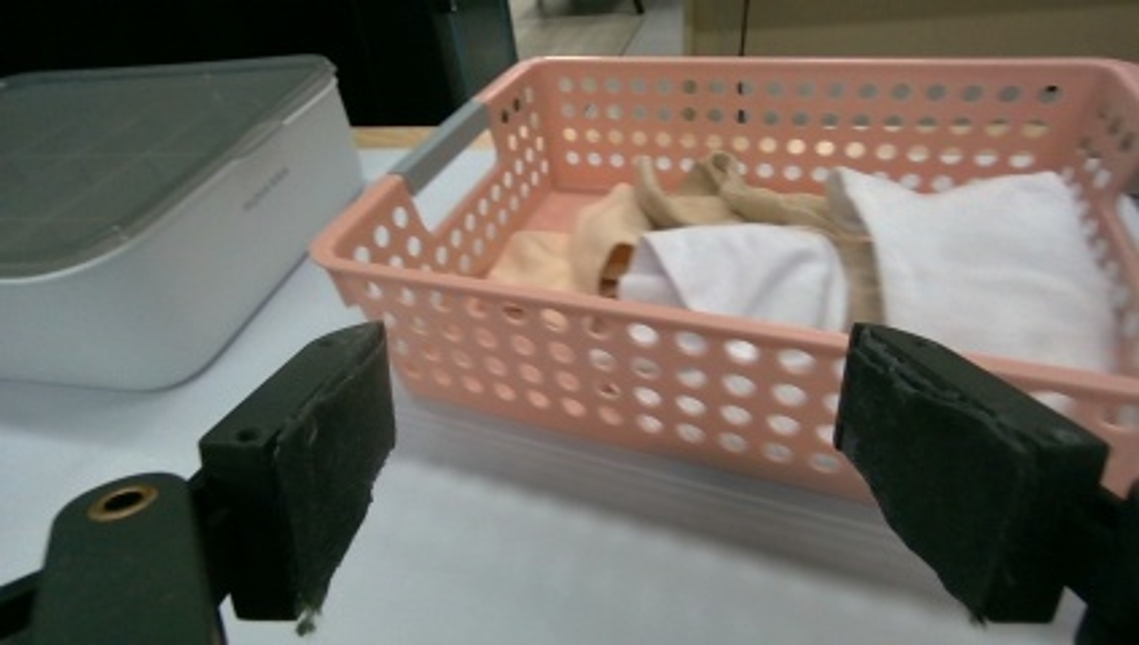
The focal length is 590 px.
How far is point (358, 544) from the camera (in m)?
0.217
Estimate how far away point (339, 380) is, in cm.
7.7
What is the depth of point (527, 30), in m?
3.042
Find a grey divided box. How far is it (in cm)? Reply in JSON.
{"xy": [210, 208], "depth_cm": 28.9}
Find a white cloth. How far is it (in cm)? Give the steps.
Location: (756, 272)
Edges: (634, 254), (844, 283)
Size in pixels = sqrt((844 - 634)**2 + (283 - 254)**2) = 212 px
True size ~ 8.7 cm
Depth = focal length * true size / size in pixels = 590 * 8.7 / 212 = 24.2 cm
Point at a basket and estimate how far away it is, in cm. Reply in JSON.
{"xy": [702, 388], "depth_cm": 18.9}
